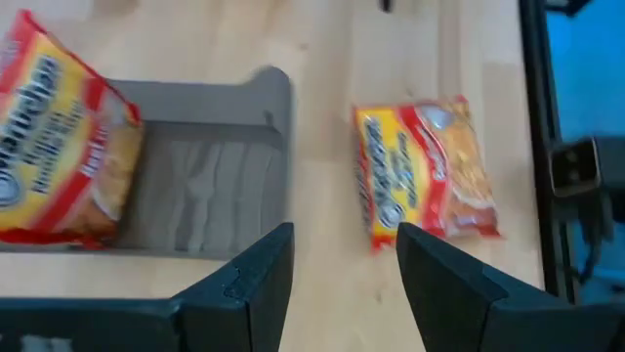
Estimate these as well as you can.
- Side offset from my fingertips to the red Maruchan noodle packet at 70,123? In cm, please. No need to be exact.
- Left by 18 cm.
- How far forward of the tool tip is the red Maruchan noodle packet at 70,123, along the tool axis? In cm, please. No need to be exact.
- Roughly 12 cm.
